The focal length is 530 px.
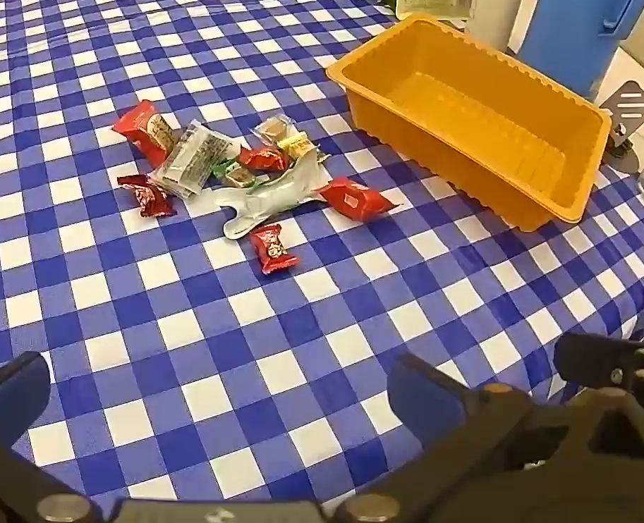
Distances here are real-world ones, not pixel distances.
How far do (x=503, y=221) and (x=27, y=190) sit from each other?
454mm

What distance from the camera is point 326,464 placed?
1.094ft

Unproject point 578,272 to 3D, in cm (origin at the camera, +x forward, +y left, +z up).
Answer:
(47.4, -25.4, -1.4)

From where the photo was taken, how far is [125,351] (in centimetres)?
35.3

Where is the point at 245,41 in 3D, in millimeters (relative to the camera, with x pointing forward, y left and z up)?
(619, 89, 278)

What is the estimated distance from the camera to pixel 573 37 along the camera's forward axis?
0.575 m

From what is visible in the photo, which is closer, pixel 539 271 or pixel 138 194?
pixel 138 194

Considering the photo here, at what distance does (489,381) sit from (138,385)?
0.862ft

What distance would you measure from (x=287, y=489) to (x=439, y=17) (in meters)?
0.712

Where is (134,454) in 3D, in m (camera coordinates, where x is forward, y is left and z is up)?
(0.312, 0.118, -0.129)

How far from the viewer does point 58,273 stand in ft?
1.249

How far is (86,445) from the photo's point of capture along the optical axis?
1.009 feet

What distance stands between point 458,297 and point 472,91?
0.303 meters

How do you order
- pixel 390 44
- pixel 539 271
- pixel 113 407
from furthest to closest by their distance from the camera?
pixel 390 44
pixel 539 271
pixel 113 407

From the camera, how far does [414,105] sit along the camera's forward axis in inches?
23.08

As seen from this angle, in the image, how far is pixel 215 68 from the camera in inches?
22.63

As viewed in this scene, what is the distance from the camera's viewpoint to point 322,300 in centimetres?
40.8

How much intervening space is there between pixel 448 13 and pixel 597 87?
26.7 centimetres

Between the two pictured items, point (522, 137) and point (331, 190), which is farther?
point (522, 137)

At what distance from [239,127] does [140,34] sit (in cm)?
23.2

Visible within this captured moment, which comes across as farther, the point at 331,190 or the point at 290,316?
the point at 331,190

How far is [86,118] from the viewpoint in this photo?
1.612ft

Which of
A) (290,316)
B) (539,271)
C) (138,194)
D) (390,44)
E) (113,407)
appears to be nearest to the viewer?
(113,407)
